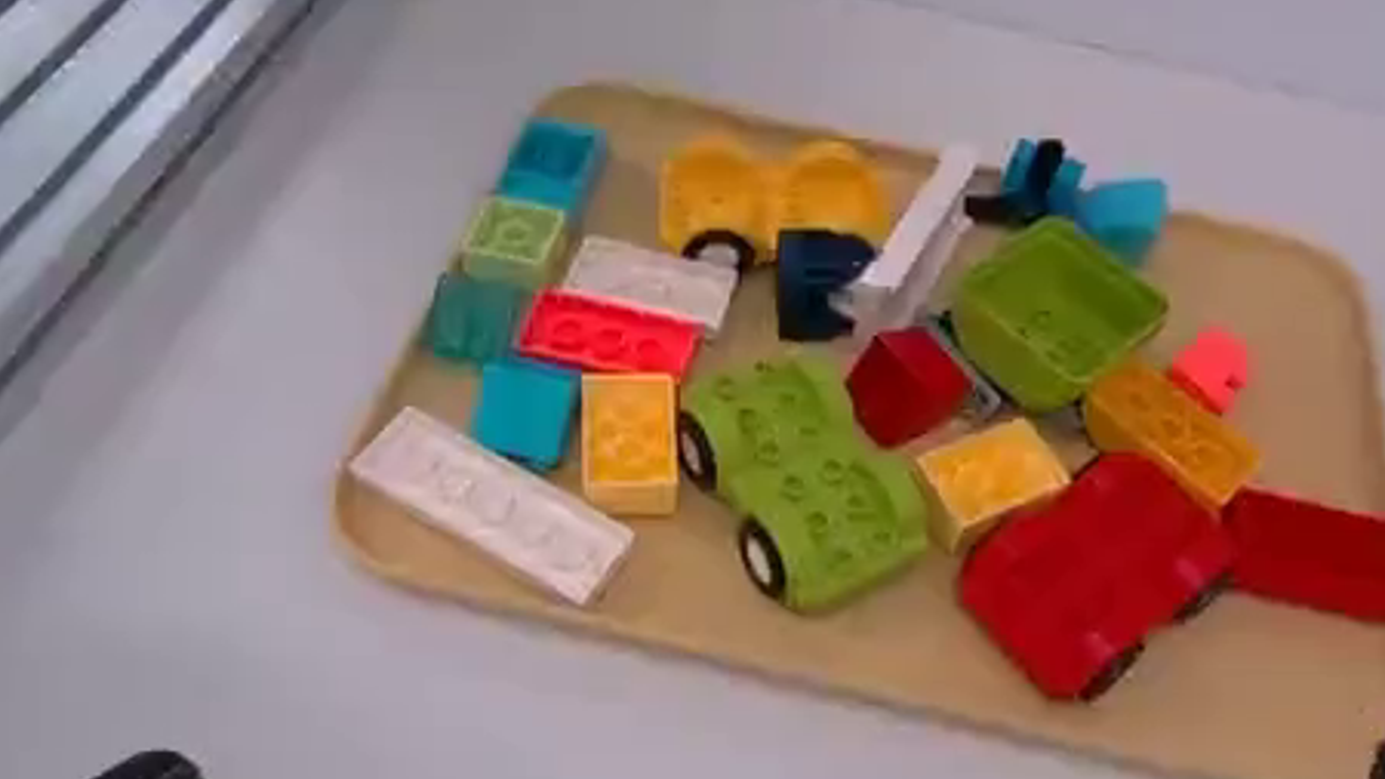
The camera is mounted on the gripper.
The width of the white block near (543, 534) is 3.1 cm.
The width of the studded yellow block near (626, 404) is 3.2 cm.
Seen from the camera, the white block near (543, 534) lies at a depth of 40.5 cm.
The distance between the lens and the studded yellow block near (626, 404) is 43.2 cm.
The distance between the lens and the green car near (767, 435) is 42.8 cm.
